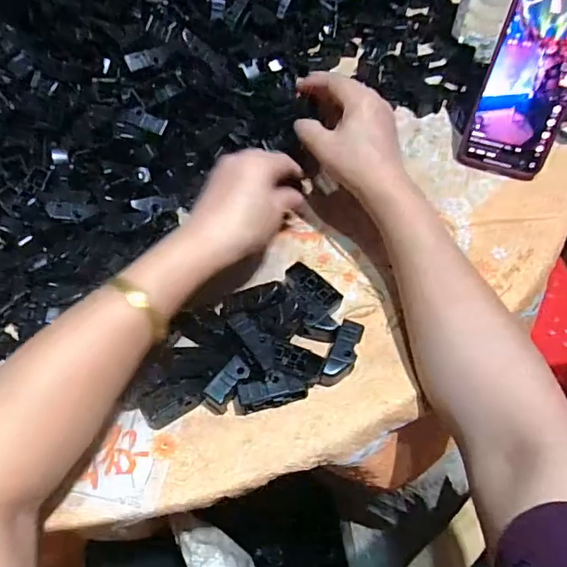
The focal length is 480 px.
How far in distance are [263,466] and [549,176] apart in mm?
368

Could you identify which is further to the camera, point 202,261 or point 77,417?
point 202,261

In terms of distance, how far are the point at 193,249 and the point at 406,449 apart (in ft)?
0.91

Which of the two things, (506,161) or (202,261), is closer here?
(202,261)

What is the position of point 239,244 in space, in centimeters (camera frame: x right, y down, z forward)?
(-3.1, -2.7, 34.1)

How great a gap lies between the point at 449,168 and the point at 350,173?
0.15 m

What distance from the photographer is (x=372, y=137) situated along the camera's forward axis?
1.225 ft

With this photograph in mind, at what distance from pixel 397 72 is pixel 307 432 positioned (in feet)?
1.31

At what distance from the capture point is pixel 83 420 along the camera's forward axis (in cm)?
28.5

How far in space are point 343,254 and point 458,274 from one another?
107mm

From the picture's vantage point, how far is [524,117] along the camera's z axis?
1.453 feet

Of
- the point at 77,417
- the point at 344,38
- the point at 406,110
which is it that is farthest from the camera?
the point at 344,38

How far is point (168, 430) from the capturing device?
1.137 feet

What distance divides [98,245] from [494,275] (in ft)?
1.08

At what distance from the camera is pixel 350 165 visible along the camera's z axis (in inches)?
14.83

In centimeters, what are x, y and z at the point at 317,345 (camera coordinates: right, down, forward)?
(2.6, 4.9, 38.0)

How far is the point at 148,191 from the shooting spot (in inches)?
16.98

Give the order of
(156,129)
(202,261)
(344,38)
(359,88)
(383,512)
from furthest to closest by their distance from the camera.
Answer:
(383,512) > (344,38) > (156,129) > (359,88) > (202,261)

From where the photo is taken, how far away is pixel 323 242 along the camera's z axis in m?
0.43

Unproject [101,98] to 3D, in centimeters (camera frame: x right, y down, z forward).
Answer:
(-17.0, -17.2, 44.6)

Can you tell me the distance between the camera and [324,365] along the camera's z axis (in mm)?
353

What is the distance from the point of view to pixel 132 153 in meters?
0.43
